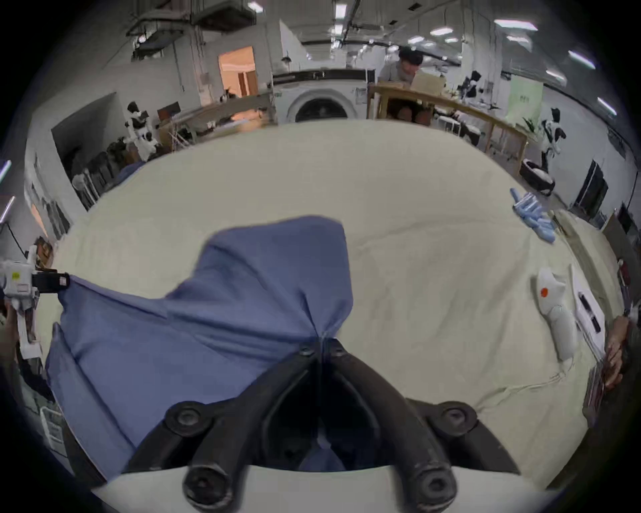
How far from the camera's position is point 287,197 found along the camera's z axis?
11.24 inches

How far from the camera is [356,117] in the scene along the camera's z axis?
1.018 meters

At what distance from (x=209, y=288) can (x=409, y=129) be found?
2.801ft

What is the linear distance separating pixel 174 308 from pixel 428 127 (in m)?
2.191

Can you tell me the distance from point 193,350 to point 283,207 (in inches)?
9.01

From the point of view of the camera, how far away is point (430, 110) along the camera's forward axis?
50.86 inches

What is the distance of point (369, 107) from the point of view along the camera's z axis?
3.135 feet

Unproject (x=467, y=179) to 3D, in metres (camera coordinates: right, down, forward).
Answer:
(0.339, -0.179, 0.329)

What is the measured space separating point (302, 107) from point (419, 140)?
2.843 feet

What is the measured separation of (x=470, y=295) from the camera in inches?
6.30

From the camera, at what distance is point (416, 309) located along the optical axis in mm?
159

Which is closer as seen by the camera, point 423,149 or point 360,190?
point 360,190

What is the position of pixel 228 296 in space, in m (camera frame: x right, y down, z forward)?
(-0.109, 0.047, 0.205)

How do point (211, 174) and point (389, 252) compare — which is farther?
point (211, 174)

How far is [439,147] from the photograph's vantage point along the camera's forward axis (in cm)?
47.2

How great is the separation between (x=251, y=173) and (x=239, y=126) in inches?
69.62

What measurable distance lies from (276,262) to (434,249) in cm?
19.0

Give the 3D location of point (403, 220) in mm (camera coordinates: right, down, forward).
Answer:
(112, -48, 237)

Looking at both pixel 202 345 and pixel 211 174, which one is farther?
pixel 211 174

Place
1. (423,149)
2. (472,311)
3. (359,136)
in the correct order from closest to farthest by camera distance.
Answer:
(472,311)
(423,149)
(359,136)

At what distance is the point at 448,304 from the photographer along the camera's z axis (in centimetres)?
15.8

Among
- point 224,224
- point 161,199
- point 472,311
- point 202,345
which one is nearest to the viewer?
point 472,311

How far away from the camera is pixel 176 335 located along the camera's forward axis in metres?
0.188
